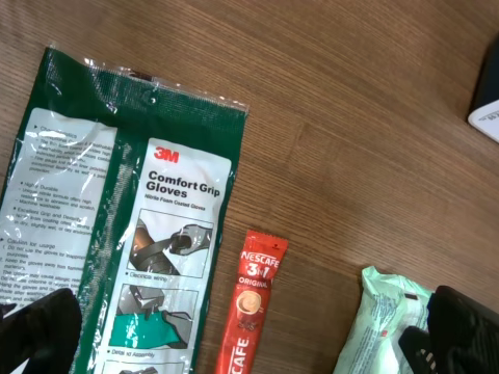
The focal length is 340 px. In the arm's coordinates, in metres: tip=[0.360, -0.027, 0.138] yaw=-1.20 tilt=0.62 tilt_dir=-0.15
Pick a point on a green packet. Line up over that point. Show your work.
Green packet: at (123, 167)
Where the gripper would land: (186, 253)
Error right in the image ≈ -0.041 m
Error up in the image ≈ 0.055 m
Image right, in the arm's axes = (cos(yaw), sin(yaw)) = (cos(-1.20), sin(-1.20)) = (0.362, -0.932)
Image up, in the arm's axes = (-sin(yaw), cos(yaw)) = (0.932, 0.362)
Move = error right × image right + error up × image up = -0.041 × (0.362, -0.932) + 0.055 × (0.932, 0.362) = (0.036, 0.058) m
Goal = tip + move = (0.360, -0.027) + (0.036, 0.058) = (0.396, 0.031) m
Distance to move = √(0.036² + 0.058²) = 0.068 m
Lined up before the move (within 0.02 m)? 0.068 ≥ 0.02, so no
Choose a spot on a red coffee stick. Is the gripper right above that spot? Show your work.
Red coffee stick: at (263, 249)
Where the gripper would land: (186, 253)
Error right in the image ≈ 0.057 m
Error up in the image ≈ 0.000 m
Image right, in the arm's axes = (cos(yaw), sin(yaw)) = (cos(-1.20), sin(-1.20)) = (0.362, -0.932)
Image up, in the arm's axes = (-sin(yaw), cos(yaw)) = (0.932, 0.362)
Move = error right × image right + error up × image up = 0.057 × (0.362, -0.932) + 0.000 × (0.932, 0.362) = (0.021, -0.053) m
Goal = tip + move = (0.360, -0.027) + (0.021, -0.053) = (0.381, -0.080) m
Distance to move = √(0.021² + (-0.053)²) = 0.057 m
Lined up (within 0.02 m)? 0.057 ≥ 0.02, so no
